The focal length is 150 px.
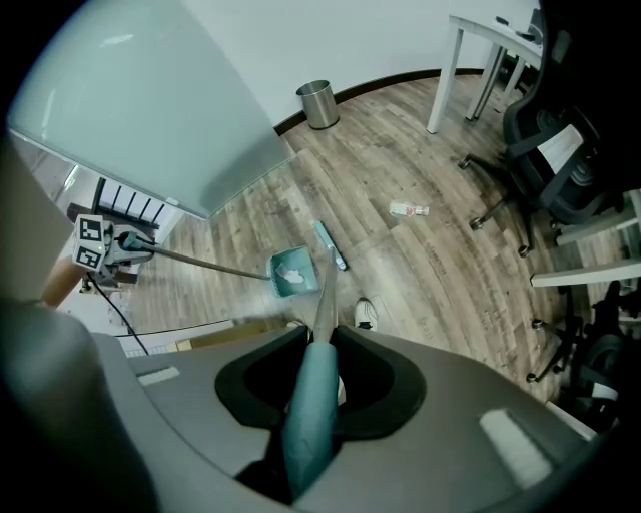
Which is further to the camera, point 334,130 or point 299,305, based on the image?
point 334,130

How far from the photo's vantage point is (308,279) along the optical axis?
2.537 ft

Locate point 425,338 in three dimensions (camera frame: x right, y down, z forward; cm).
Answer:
(48.1, 40.6, 57.8)

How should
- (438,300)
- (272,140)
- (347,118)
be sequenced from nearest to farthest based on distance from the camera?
(438,300)
(272,140)
(347,118)

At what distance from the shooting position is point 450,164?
26.29 inches

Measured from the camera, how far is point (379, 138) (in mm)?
816

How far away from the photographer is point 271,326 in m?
0.790

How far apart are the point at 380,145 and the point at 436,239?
0.664 m

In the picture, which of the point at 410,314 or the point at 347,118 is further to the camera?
the point at 347,118

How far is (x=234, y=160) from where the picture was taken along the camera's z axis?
80.5 cm

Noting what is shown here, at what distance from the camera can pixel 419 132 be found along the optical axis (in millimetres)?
749

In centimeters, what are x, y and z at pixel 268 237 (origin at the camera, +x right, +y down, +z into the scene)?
(-33.5, -8.9, 89.4)

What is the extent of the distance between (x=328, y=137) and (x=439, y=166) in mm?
755

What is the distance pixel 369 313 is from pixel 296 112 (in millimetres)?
1471

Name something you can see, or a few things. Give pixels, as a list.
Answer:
- metal waste bin (318, 103)

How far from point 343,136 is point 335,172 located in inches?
12.85

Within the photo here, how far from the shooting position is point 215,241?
1031 millimetres

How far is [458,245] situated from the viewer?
0.605m
